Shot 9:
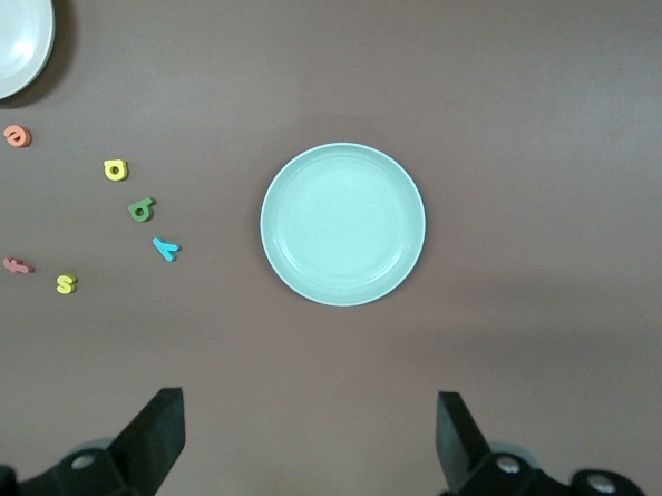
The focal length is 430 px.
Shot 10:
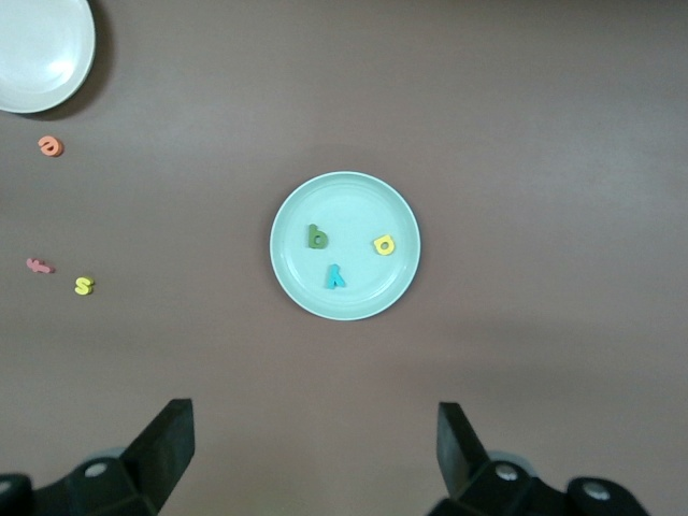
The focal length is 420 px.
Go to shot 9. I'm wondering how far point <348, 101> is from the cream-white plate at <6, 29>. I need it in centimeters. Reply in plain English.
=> Roughly 41.4 cm in a straight line.
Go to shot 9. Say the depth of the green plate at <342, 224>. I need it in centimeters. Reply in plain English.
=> Depth: 53.8 cm.
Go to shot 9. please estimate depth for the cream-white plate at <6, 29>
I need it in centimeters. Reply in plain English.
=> That's 51.6 cm.
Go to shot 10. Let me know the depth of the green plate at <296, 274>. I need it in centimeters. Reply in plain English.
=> Close to 57.1 cm.
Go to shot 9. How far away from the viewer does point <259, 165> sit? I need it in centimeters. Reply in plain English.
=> Estimated at 53.6 cm.
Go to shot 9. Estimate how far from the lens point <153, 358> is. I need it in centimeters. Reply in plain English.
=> Depth: 58.8 cm.
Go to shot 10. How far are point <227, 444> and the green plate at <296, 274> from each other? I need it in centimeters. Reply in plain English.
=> Roughly 28.0 cm.
